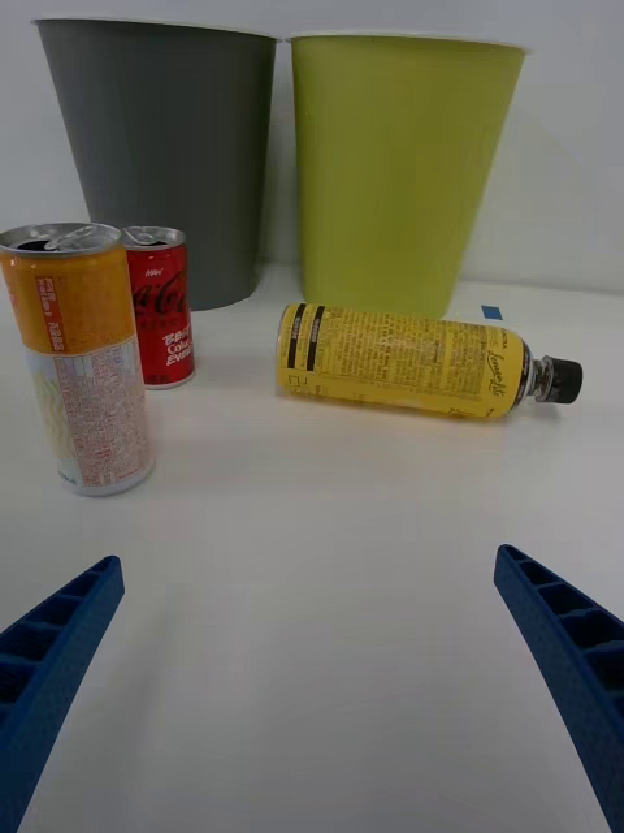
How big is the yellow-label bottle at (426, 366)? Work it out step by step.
True span: about 20.5 cm
Edges: (277, 348), (580, 385)
Span in the image = sqrt((580 - 277)^2 + (385 - 348)^2) = 305 px
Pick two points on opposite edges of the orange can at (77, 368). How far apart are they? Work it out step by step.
True span: about 13.7 cm
Edges: (58, 224), (94, 495)
Span in the image = sqrt((94 - 58)^2 + (495 - 224)^2) = 273 px
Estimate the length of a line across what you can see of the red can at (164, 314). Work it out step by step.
True span: about 11.0 cm
Edges: (152, 227), (175, 384)
Span in the image = sqrt((175 - 152)^2 + (384 - 227)^2) = 159 px
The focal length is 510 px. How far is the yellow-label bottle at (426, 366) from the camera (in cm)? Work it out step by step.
Distance = focal length * true span / span in the image = 510 * 20.5 / 305 = 34.3 cm
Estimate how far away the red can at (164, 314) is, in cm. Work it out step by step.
Distance = focal length * true span / span in the image = 510 * 11.0 / 159 = 35.3 cm
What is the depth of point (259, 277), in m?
0.595
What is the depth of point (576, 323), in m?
0.534
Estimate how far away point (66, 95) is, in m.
0.386
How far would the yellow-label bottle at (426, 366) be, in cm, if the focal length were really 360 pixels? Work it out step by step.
Distance = focal length * true span / span in the image = 360 * 20.5 / 305 = 24.2 cm
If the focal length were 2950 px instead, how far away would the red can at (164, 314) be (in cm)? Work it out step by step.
Distance = focal length * true span / span in the image = 2950 * 11.0 / 159 = 204.1 cm
